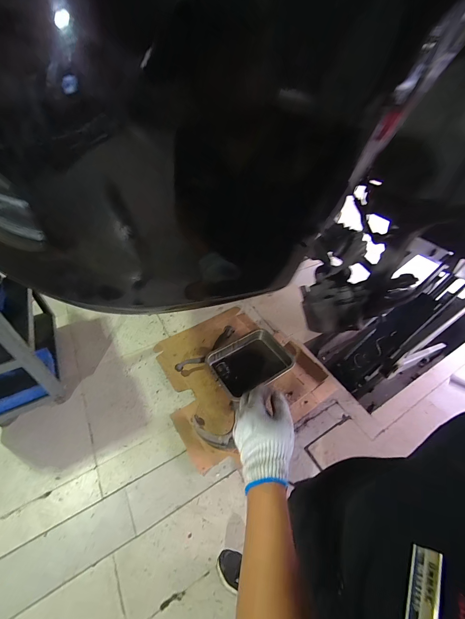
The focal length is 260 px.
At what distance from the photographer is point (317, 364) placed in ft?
5.08

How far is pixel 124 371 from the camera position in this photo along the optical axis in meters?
1.54

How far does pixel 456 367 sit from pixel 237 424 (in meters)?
1.77

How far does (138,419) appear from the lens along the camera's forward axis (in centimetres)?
135.7

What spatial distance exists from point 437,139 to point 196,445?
1429mm

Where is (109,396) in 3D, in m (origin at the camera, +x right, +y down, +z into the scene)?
(-0.686, 0.487, 1.431)

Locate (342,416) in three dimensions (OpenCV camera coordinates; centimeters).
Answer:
(58.2, 56.9, 136.3)

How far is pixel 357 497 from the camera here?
387 mm

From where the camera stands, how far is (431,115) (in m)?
0.56

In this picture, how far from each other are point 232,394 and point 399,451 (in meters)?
0.86

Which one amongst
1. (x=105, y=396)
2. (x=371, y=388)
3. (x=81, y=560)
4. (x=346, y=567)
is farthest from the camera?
(x=371, y=388)

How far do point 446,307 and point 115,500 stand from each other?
1.95 metres

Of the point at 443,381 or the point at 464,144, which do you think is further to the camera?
the point at 443,381

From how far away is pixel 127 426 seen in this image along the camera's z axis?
1333 mm

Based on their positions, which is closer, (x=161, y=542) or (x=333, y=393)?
(x=161, y=542)

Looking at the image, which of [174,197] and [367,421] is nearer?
[174,197]

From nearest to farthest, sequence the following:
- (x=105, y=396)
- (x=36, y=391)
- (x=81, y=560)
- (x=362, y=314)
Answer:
(x=362, y=314), (x=81, y=560), (x=36, y=391), (x=105, y=396)

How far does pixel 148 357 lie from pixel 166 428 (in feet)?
1.54

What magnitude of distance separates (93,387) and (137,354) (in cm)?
29.5

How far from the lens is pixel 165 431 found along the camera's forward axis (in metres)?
1.31

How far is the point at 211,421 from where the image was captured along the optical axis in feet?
4.40

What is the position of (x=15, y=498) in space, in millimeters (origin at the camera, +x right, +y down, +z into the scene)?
(-935, 818, 1105)

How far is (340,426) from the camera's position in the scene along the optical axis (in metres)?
1.34
